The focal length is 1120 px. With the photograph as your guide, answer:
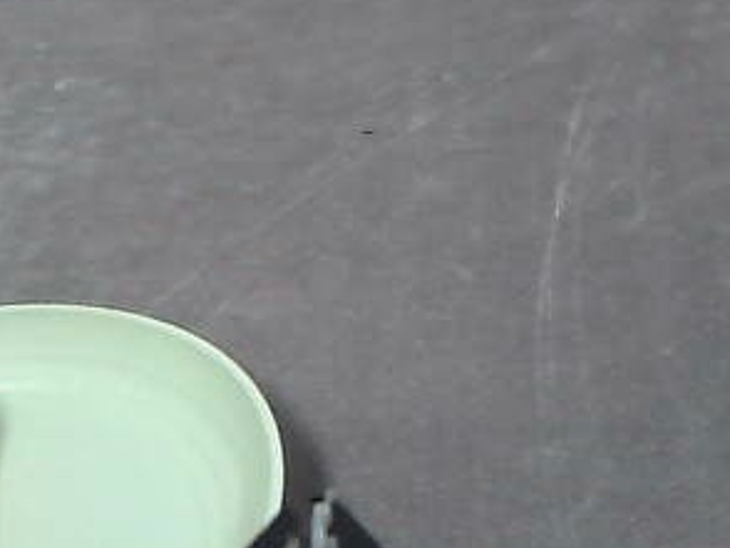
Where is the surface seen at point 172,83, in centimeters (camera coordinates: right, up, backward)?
(-10.2, 10.2, -59.6)

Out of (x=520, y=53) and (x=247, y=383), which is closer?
(x=247, y=383)

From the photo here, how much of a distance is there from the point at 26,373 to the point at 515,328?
0.161 meters

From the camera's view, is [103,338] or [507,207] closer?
[103,338]

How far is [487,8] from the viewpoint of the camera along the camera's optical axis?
64.6 centimetres

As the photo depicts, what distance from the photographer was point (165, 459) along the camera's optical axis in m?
0.322

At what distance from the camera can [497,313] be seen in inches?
15.11

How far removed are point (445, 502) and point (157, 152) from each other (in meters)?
0.274

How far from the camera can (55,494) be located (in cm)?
31.7

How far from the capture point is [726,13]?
1.966ft

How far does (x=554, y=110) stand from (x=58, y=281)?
23.7 cm

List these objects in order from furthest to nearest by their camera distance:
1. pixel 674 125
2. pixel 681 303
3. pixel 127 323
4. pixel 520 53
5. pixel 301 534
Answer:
pixel 520 53
pixel 674 125
pixel 681 303
pixel 127 323
pixel 301 534

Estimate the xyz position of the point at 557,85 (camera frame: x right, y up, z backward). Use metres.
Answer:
(0.091, 0.090, -0.542)

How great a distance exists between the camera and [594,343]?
0.363 metres

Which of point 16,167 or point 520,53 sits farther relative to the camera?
point 520,53

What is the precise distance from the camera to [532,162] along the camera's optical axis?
47.7 centimetres

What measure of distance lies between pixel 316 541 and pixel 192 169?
1.319 feet

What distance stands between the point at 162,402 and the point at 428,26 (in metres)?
0.357

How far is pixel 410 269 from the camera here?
1.356 ft

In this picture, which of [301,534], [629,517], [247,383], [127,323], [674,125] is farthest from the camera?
[674,125]

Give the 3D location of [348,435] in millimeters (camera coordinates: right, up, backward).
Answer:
(-5, -49, -335)

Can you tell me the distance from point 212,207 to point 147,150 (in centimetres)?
7.3

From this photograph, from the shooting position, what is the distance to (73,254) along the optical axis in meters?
0.447
